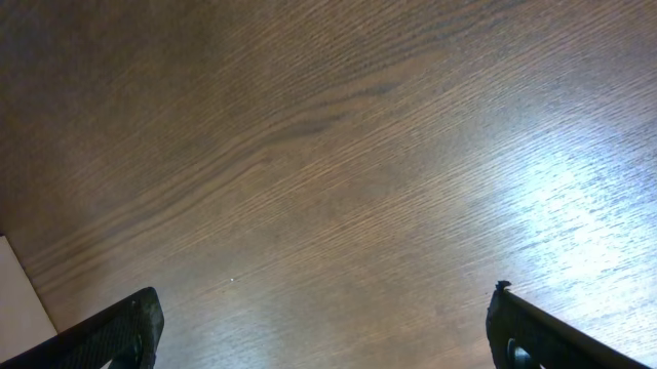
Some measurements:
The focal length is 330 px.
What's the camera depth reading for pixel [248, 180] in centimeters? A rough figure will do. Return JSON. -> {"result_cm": 25}
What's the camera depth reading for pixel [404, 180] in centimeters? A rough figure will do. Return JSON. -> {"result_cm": 24}
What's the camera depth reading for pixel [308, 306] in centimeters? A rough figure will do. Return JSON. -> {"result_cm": 28}
